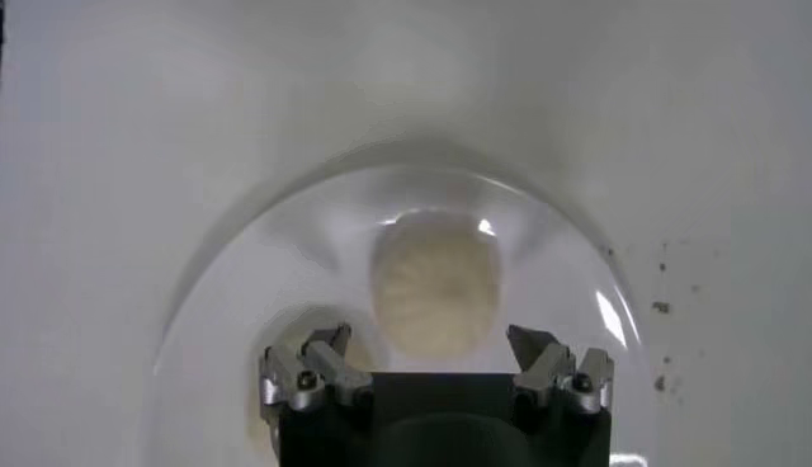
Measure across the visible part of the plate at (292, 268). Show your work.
Actual size ≈ 29.4 cm
Opposite edges: (176, 316), (633, 314)
Size in the image = √((633 − 176)² + (316 − 314)²) = 457 px
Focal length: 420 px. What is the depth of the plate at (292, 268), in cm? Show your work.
Distance from the camera = focal length × actual size ÷ size in the image = 420 × 29.4 ÷ 457 = 27.0 cm
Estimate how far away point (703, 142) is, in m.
0.316
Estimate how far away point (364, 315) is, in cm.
27.2
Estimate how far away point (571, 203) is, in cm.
30.1
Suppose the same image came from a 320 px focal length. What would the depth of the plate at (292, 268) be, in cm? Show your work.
Distance from the camera = focal length × actual size ÷ size in the image = 320 × 29.4 ÷ 457 = 20.6 cm
